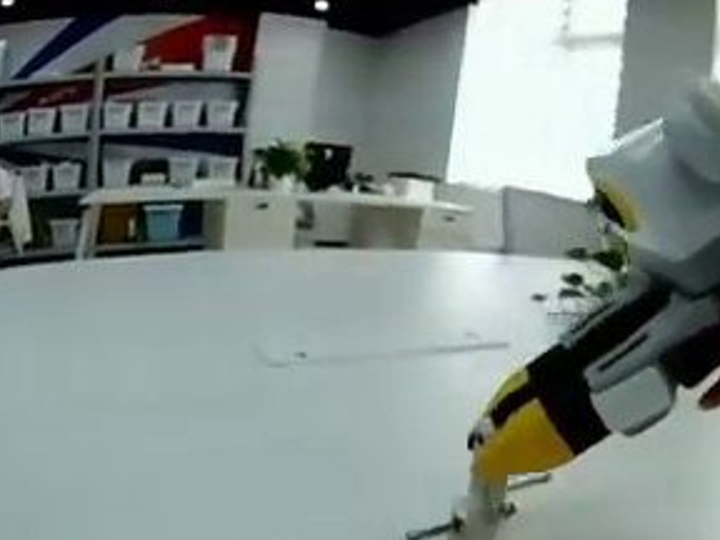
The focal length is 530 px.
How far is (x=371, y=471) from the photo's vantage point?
315 mm

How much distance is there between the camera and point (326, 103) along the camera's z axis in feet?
18.562

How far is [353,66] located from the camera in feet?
18.841

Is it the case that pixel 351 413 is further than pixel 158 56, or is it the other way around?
pixel 158 56

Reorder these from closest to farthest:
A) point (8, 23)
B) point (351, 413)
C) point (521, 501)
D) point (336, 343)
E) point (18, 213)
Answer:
point (521, 501)
point (351, 413)
point (336, 343)
point (18, 213)
point (8, 23)

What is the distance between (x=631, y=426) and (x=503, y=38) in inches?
177.61

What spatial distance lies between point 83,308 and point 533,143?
3.649 m

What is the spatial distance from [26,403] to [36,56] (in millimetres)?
5935

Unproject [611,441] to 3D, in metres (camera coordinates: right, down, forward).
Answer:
(0.208, 0.132, 0.384)

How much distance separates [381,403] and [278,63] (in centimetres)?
563.0

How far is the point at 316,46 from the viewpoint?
555.7cm

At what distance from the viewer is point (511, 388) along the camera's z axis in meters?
0.248

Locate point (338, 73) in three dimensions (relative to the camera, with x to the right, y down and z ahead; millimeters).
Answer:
(-245, -2228, 5683)

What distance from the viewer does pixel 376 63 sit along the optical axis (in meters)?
5.866

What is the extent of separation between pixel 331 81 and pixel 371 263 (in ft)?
16.714

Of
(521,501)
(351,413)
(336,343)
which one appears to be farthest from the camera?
(336,343)

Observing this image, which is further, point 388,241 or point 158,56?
point 158,56

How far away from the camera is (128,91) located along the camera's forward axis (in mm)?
4848

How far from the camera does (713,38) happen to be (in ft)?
7.347

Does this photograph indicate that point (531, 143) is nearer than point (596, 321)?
No

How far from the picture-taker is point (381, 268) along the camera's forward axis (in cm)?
97.8

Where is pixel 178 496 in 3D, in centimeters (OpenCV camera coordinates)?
(-10.6, 12.4, 27.1)

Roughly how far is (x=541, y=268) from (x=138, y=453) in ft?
3.687
